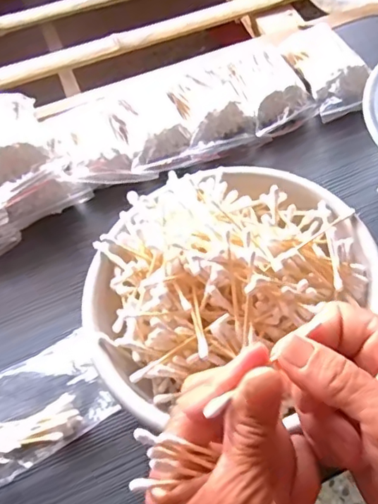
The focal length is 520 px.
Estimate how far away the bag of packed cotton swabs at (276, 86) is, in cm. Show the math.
Edge pixels: (251, 47), (290, 131)
Actual size: about 8.8 cm
Size in the image = sqrt((290 - 251)^2 + (131 - 47)^2) = 93 px
Depth = focal length * actual size / size in the image = 520 * 8.8 / 93 = 49.2 cm
